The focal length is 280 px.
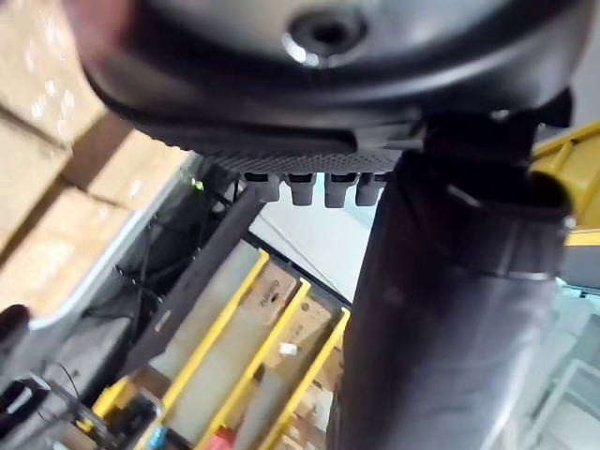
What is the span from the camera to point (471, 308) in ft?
0.15

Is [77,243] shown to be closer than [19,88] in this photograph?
No

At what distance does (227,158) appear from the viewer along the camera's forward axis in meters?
0.07

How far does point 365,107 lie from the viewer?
4.6 cm

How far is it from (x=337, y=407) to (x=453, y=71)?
0.08 metres

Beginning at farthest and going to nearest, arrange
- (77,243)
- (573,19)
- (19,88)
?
(77,243) > (19,88) > (573,19)

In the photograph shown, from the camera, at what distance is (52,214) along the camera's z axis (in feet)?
1.28

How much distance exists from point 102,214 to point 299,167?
547mm

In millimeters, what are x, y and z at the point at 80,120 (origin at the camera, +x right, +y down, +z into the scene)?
(-296, -156, 353)

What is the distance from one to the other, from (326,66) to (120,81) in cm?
3.4

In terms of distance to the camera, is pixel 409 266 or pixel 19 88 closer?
pixel 409 266

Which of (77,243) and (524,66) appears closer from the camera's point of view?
(524,66)

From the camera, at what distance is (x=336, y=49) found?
4.1 cm

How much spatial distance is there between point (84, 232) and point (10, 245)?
110mm

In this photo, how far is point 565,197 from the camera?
1.71 inches

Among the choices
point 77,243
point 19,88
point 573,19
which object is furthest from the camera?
point 77,243

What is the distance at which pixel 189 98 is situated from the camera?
0.05m

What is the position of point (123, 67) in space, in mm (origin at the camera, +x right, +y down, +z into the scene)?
(-30, -28, 44)

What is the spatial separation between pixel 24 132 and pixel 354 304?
43.0 centimetres

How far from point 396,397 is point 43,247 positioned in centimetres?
54.6

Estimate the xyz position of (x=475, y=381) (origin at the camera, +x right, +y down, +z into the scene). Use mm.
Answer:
(29, 25, 51)

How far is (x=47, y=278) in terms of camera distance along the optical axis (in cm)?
45.4

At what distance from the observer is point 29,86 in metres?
0.28
